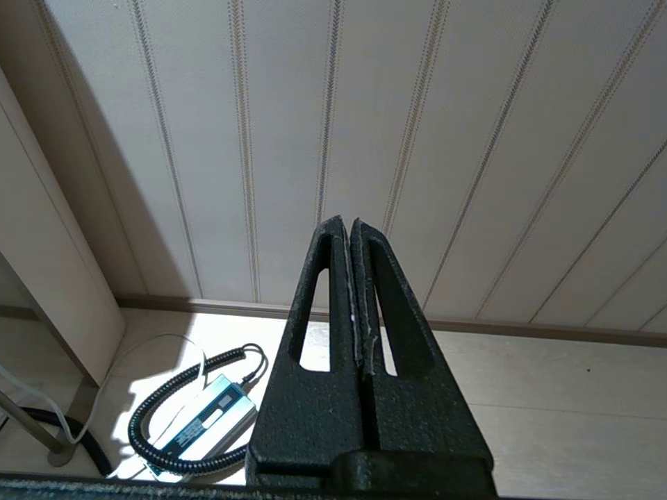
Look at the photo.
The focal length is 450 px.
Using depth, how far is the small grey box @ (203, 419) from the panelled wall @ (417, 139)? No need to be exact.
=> around 52 cm
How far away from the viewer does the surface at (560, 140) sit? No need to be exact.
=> around 54 cm
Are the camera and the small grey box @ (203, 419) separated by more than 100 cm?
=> no
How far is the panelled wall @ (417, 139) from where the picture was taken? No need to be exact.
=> around 54 cm
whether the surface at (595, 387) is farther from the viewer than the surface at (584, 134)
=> yes
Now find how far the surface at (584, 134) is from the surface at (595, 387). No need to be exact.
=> around 51 cm
